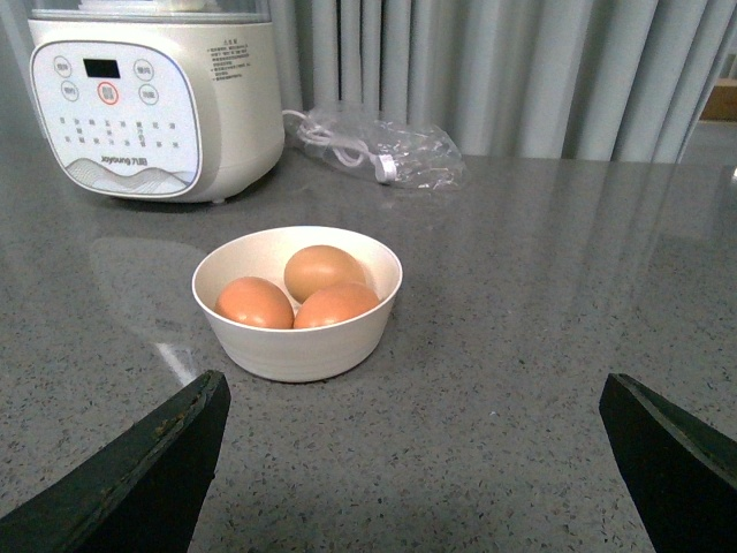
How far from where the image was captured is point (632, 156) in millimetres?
660

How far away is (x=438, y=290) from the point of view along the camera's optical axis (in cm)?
33.9

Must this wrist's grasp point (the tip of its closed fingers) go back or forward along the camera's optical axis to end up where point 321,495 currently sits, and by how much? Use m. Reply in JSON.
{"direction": "forward", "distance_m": 0.095}

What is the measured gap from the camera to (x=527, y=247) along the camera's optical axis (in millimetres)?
406

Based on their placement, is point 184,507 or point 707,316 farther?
point 707,316

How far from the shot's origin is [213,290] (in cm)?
26.7

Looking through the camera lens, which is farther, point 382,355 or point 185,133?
point 185,133

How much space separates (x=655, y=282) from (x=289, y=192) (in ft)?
1.191

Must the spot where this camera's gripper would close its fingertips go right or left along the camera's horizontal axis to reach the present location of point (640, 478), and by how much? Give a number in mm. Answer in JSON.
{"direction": "right", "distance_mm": 44}

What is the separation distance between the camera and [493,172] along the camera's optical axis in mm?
589

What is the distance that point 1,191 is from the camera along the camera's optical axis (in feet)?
1.641

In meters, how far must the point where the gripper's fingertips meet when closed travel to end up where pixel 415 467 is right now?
0.125

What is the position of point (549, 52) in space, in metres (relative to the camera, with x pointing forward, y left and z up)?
(0.604, -0.240, 0.305)

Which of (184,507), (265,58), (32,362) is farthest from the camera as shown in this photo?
(265,58)

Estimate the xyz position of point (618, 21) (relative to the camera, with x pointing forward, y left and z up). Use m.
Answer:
(0.579, -0.318, 0.333)

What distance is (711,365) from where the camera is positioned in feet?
0.891

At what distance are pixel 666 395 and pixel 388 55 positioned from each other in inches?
20.90

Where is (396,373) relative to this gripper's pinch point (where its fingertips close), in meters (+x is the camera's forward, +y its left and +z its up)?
(0.160, -0.008, -0.030)

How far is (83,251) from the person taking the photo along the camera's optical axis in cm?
38.4

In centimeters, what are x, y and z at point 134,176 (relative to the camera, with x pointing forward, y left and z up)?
(41.9, 21.7, 9.7)

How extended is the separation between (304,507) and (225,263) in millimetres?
156

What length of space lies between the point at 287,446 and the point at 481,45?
580mm

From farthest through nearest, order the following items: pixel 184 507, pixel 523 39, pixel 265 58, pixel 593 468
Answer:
pixel 523 39 → pixel 265 58 → pixel 593 468 → pixel 184 507

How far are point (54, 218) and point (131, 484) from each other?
47.0cm

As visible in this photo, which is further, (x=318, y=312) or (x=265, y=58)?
(x=265, y=58)

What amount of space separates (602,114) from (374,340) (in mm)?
563

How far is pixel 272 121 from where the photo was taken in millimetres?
496
